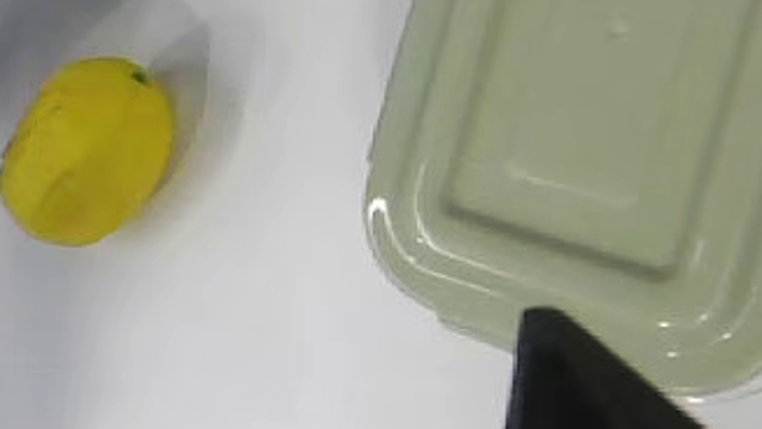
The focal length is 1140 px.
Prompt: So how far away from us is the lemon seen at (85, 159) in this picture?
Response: Estimated at 36 cm.

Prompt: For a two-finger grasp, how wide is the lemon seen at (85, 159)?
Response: That'd be about 5 cm.

